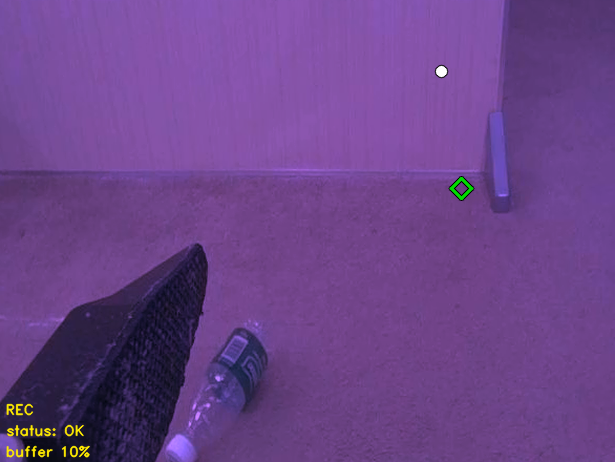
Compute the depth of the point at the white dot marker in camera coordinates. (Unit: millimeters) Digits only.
997

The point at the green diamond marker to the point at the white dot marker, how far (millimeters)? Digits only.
182

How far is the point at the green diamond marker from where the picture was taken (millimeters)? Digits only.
1020

